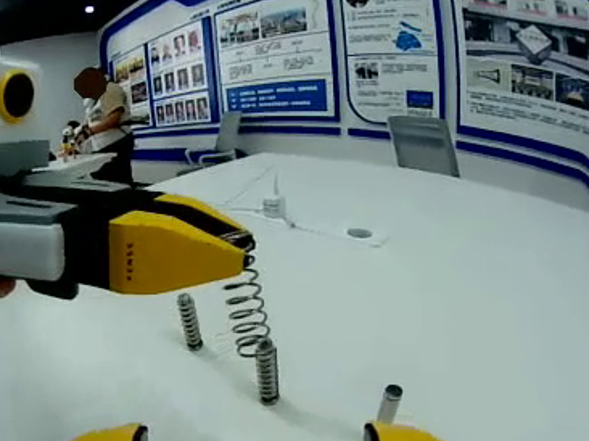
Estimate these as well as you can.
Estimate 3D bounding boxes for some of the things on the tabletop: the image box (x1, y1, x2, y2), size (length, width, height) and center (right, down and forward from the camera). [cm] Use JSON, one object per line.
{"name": "small metal cylinder", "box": [256, 338, 280, 406], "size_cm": [1.5, 0.9, 5.6], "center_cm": [-1.8, 11.4, 22.9]}

